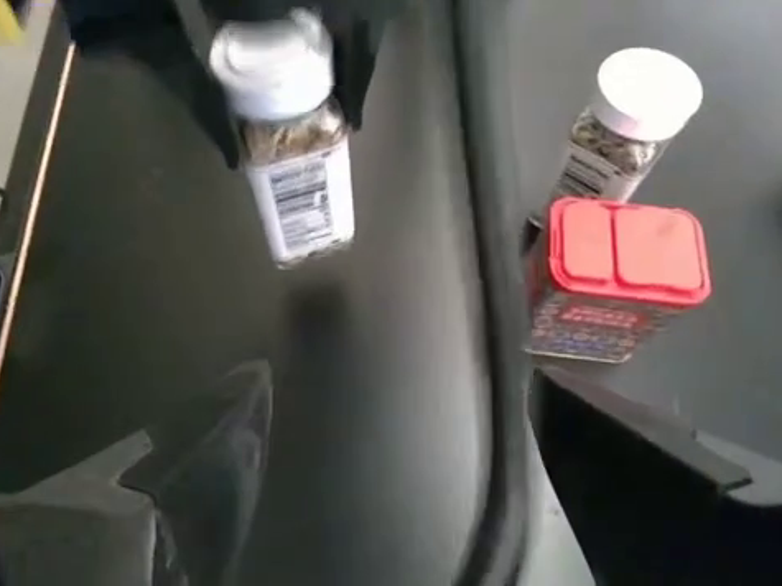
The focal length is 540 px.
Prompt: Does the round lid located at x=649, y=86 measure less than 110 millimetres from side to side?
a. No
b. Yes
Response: b

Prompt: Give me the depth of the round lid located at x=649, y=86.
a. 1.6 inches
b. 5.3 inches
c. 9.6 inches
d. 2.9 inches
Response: c

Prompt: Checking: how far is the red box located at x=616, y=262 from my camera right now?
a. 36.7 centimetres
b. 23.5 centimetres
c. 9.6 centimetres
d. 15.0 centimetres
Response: b

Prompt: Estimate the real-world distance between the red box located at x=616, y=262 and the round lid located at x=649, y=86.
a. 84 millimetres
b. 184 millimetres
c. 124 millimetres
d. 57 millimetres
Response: a

